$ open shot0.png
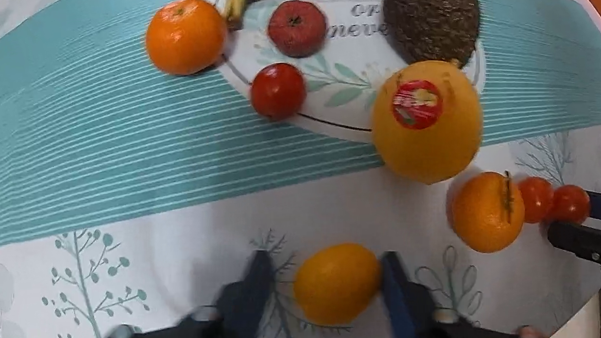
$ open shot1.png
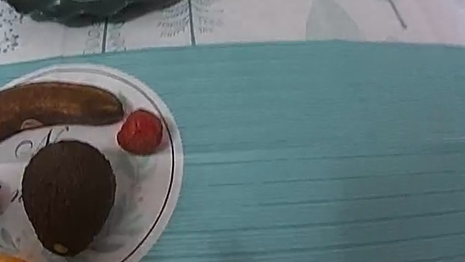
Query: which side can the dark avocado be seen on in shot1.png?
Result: left
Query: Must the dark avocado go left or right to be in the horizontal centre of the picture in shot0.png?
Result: left
